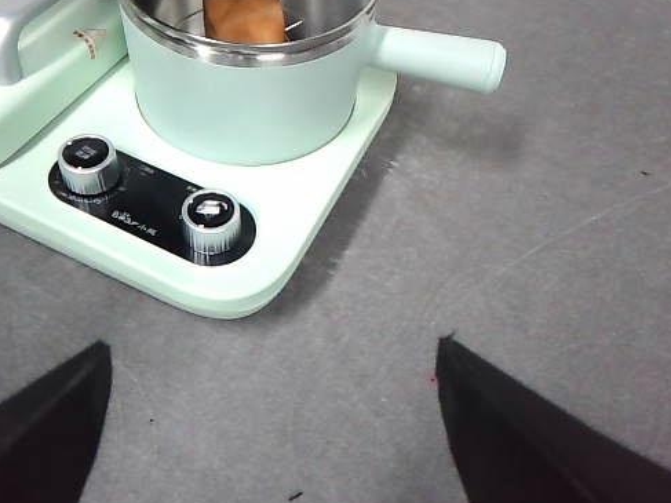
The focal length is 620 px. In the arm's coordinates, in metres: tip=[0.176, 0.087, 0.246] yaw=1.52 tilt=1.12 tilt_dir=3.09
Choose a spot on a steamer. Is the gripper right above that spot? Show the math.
Steamer: pixel (247, 90)
Spot straight below the gripper: below the image
Gap right in the image: about -0.014 m
Gap up in the image: about 0.223 m
Image right, in the arm's axes = (cos(yaw), sin(yaw)) = (cos(1.52), sin(1.52)) = (0.051, 0.999)
Image up, in the arm's axes = (-sin(yaw), cos(yaw)) = (-0.999, 0.051)
Move = gap right * image right + gap up * image up = -0.014 * (0.051, 0.999) + 0.223 * (-0.999, 0.051) = (-0.223, -0.003) m
New position = tip + move = (0.176, 0.087) + (-0.223, -0.003) = (-0.047, 0.084) m
Distance to move = sqrt((-0.223)^2 + (-0.003)^2) = 0.223 m
Lined up (within 0.02 m)? 0.223 >= 0.02, so no
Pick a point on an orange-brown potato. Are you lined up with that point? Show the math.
Orange-brown potato: pixel (244, 8)
Spot straight below the gripper: below the image
Gap right in the image: about -0.017 m
Gap up in the image: about 0.274 m
Image right, in the arm's axes = (cos(yaw), sin(yaw)) = (cos(1.52), sin(1.52)) = (0.051, 0.999)
Image up, in the arm's axes = (-sin(yaw), cos(yaw)) = (-0.999, 0.051)
Move = gap right * image right + gap up * image up = -0.017 * (0.051, 0.999) + 0.274 * (-0.999, 0.051) = (-0.275, -0.003) m
New position = tip + move = (0.176, 0.087) + (-0.275, -0.003) = (-0.099, 0.084) m
Distance to move = sqrt((-0.275)^2 + (-0.003)^2) = 0.275 m
Lined up (within 0.02 m)? 0.275 >= 0.02, so no
